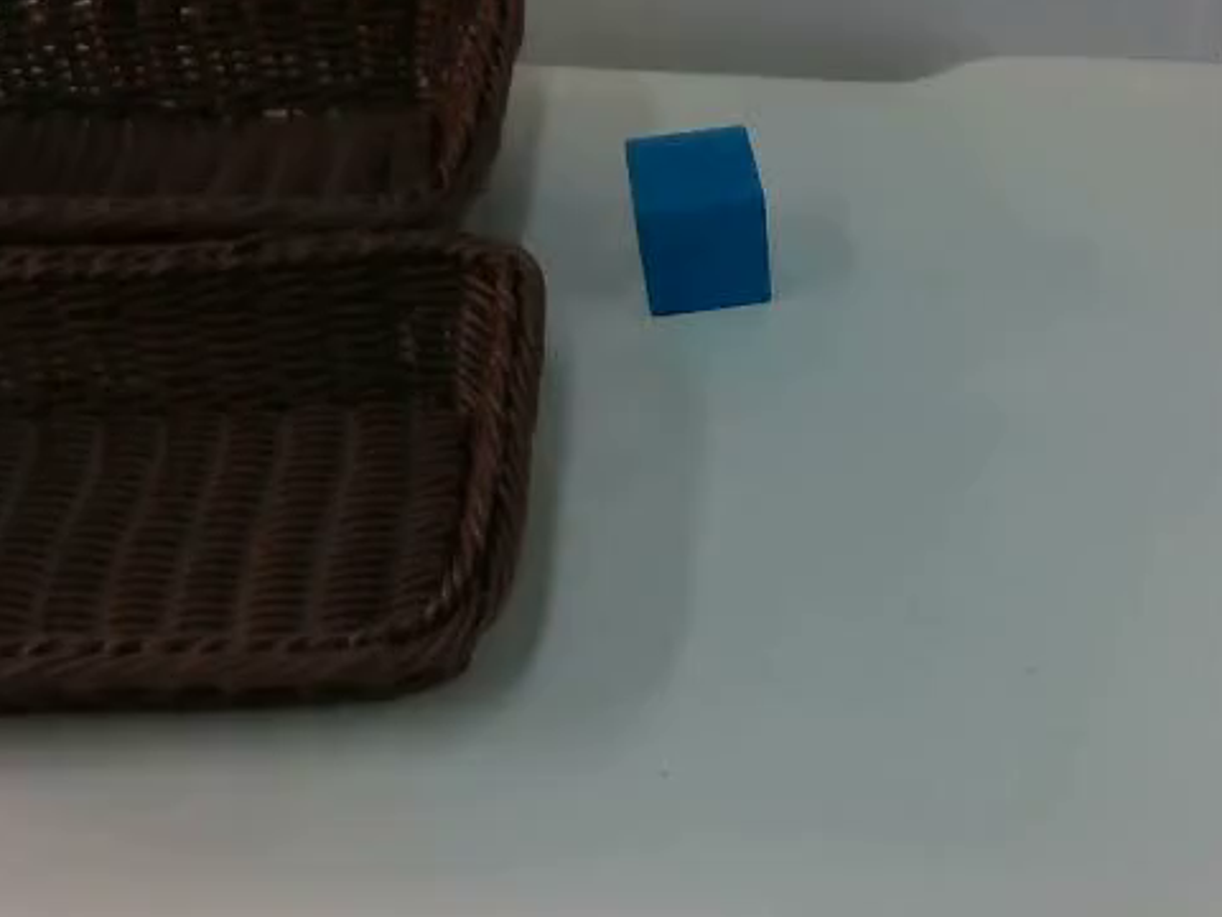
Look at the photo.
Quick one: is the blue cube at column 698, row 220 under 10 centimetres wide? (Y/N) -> Y
